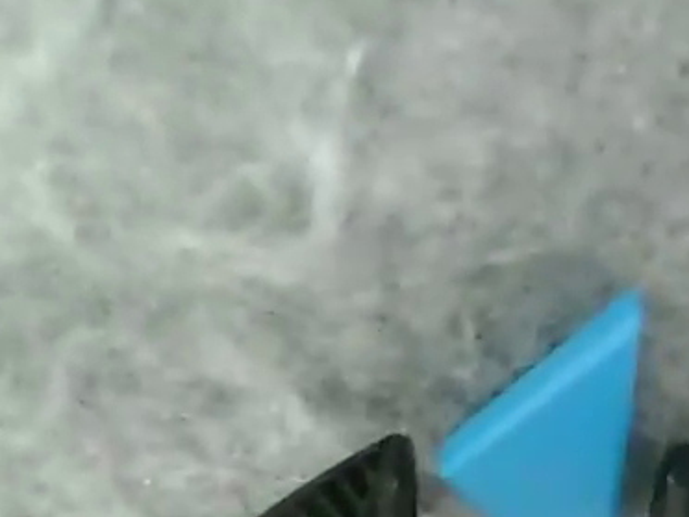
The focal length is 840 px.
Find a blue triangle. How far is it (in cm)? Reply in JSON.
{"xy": [556, 445], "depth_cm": 11.3}
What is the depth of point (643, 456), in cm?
12.2
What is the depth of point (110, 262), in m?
0.110
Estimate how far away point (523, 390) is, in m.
0.112
